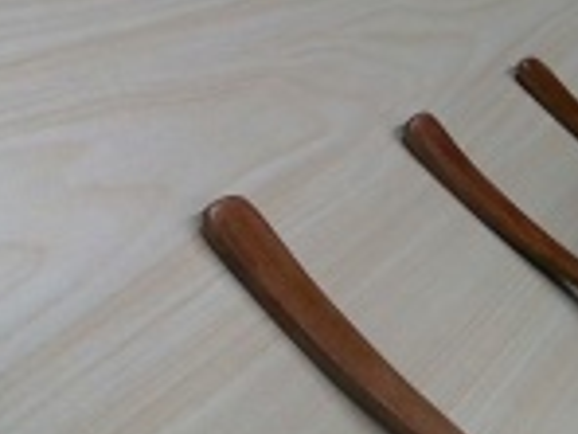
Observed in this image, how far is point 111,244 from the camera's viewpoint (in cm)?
19.8

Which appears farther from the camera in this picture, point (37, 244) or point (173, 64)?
point (173, 64)

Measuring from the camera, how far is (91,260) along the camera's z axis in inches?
7.53

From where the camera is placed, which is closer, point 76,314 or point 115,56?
point 76,314

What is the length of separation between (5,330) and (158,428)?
37 mm

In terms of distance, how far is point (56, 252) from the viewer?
0.188 m

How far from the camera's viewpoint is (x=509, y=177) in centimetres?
30.5

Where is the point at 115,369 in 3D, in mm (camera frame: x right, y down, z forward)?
(-37, 32, 176)

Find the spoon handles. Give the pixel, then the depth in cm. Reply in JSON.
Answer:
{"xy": [326, 318], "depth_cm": 20.7}

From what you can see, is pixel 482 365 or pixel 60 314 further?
pixel 482 365

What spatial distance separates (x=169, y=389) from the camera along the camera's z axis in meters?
0.180

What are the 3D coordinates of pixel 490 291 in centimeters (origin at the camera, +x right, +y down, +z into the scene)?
(5.9, 2.2, 25.6)

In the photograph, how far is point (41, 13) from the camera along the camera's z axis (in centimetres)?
24.0

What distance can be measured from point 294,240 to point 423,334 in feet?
0.139

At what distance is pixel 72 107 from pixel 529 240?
0.484 feet

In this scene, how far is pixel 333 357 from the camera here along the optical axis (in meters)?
0.202

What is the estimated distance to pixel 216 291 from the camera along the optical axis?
0.204 m

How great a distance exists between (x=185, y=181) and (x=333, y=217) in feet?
0.150
